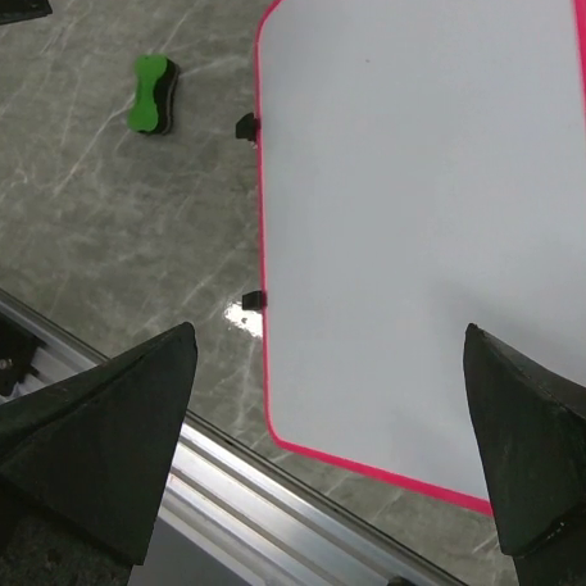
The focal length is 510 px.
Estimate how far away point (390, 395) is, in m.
0.27
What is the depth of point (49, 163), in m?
0.53
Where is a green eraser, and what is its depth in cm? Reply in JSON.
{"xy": [157, 72], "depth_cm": 46.6}
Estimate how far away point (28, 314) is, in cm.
52.4
